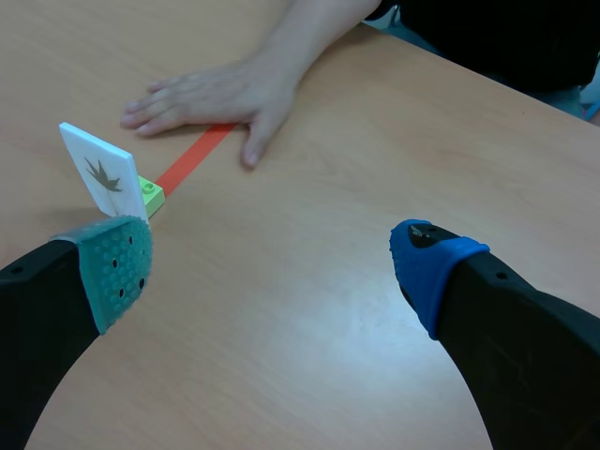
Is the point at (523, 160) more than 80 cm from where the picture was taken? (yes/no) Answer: no
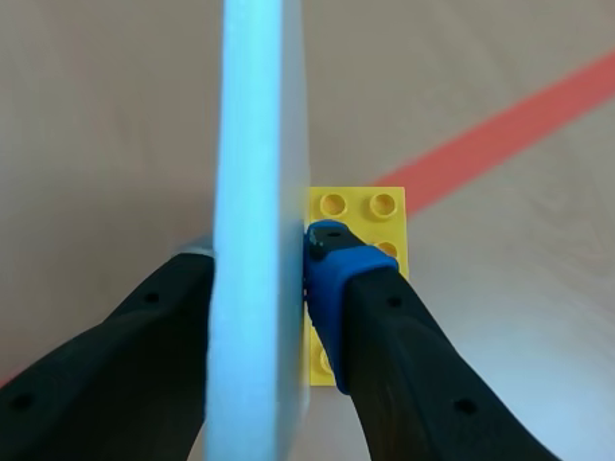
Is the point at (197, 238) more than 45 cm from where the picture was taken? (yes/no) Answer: no
